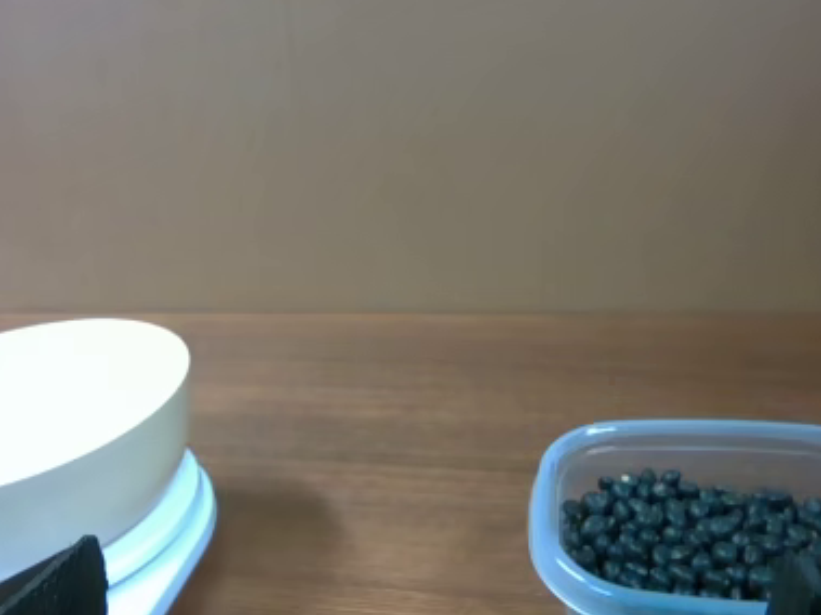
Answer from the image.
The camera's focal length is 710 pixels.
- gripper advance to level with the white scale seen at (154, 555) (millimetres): 188
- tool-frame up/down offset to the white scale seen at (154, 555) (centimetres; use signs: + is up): -16.9
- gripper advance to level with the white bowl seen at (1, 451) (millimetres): 253
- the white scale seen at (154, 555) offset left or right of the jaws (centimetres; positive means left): +14.2
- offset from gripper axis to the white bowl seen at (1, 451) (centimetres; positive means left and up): (+25.2, -15.4)
